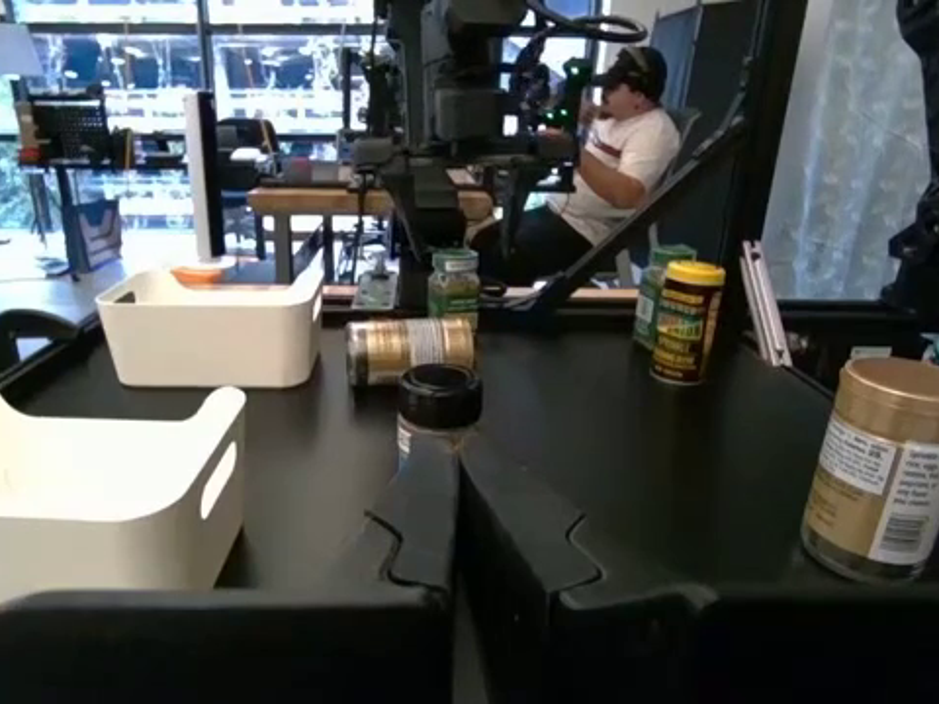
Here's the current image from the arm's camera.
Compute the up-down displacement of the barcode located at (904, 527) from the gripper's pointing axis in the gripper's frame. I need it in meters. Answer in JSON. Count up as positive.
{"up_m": -0.139}
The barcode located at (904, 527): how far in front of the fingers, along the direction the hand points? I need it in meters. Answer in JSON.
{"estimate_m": 0.181}
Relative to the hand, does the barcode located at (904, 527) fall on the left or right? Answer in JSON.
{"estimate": "right"}
